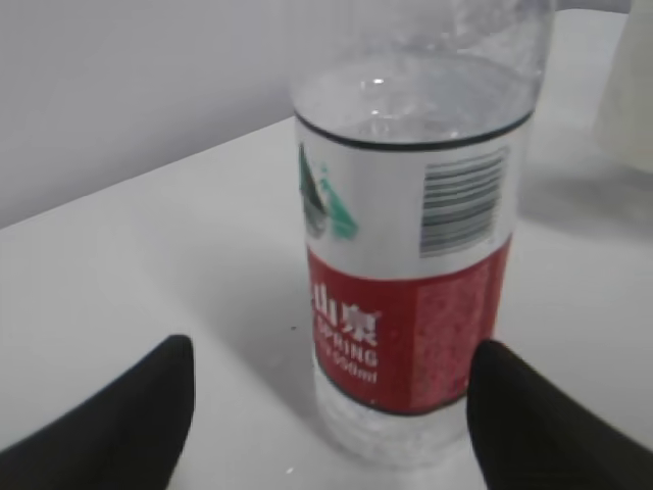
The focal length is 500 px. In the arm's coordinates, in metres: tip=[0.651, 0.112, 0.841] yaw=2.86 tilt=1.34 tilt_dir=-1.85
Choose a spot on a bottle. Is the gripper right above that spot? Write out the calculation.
Bottle: at (406, 244)
Spot straight below the gripper: (338, 488)
Offset right in the picture ~ 0.013 m
Offset up in the picture ~ 0.002 m
Picture right, in the arm's axes = (cos(yaw), sin(yaw)) = (cos(2.86), sin(2.86)) = (-0.961, 0.278)
Picture up, in the arm's axes = (-sin(yaw), cos(yaw)) = (-0.278, -0.961)
Move = offset right * picture right + offset up * picture up = 0.013 * (-0.961, 0.278) + 0.002 * (-0.278, -0.961) = (-0.013, 0.002) m
Goal = tip + move = (0.651, 0.112) + (-0.013, 0.002) = (0.638, 0.114) m
Distance to move = sqrt((-0.013)**2 + 0.002**2) = 0.013 m
Lined up (within 0.02 m)? 0.013 < 0.02, so yes
